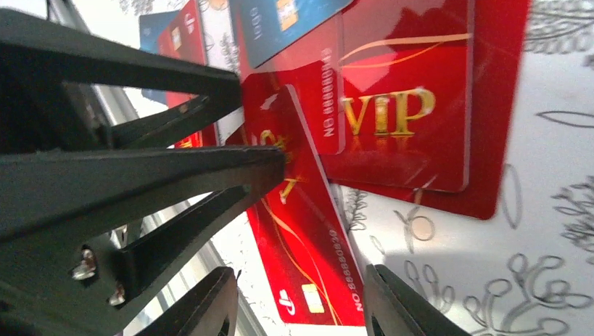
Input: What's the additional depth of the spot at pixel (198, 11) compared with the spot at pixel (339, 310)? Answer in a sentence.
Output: Taking the spot at pixel (339, 310) as the reference, the spot at pixel (198, 11) is farther away by 5 cm.
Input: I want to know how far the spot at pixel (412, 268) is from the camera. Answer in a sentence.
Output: The spot at pixel (412, 268) sits 9 cm from the camera.
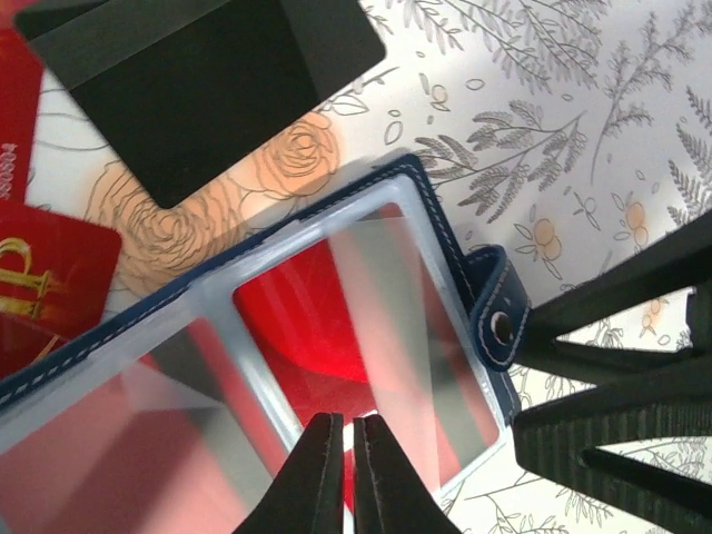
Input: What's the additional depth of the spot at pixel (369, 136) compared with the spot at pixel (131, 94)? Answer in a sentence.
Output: Taking the spot at pixel (131, 94) as the reference, the spot at pixel (369, 136) is farther away by 3 cm.
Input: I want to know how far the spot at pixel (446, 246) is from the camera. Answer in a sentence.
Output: The spot at pixel (446, 246) sits 16 cm from the camera.
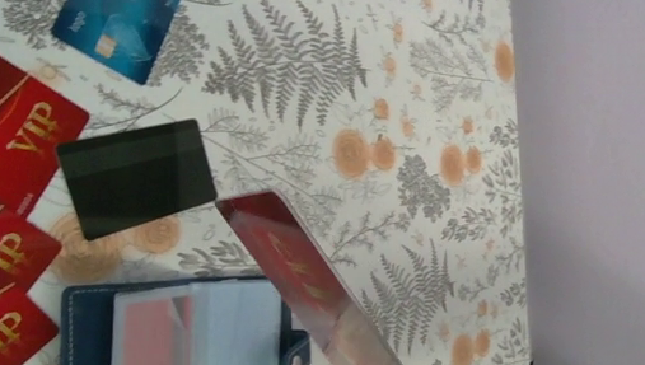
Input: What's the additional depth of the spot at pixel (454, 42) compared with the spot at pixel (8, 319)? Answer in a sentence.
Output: Taking the spot at pixel (8, 319) as the reference, the spot at pixel (454, 42) is farther away by 28 cm.
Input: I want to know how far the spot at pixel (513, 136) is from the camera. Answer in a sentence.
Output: The spot at pixel (513, 136) sits 65 cm from the camera.
